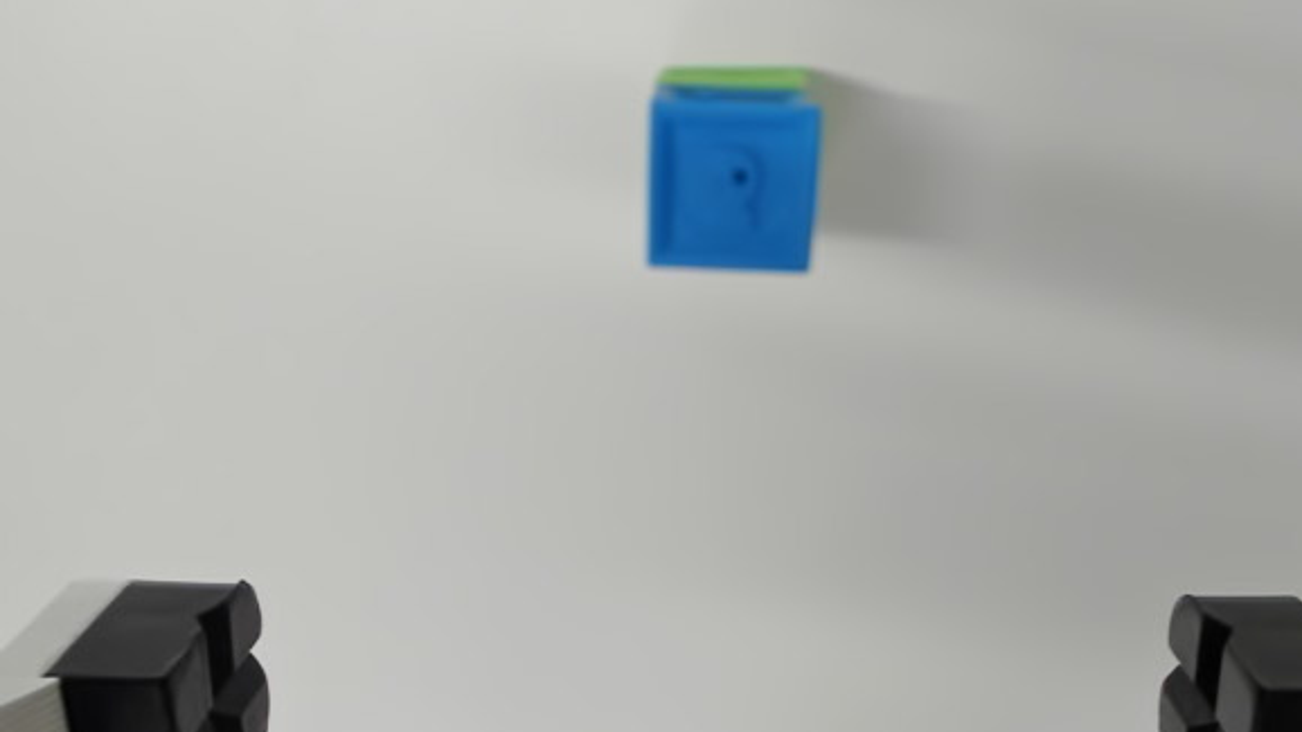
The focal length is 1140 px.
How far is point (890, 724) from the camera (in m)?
0.54
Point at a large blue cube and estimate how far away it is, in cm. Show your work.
Position in the image: (733, 129)
Opposite edges: (653, 167), (817, 171)
Size in the image = sqrt((817 - 653)^2 + (171 - 167)^2) = 164 px
Actual size ≈ 5.2 cm
Depth = focal length * actual size / size in the image = 1140 * 5.2 / 164 = 36.1 cm
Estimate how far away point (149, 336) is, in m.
0.48
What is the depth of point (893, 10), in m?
0.45
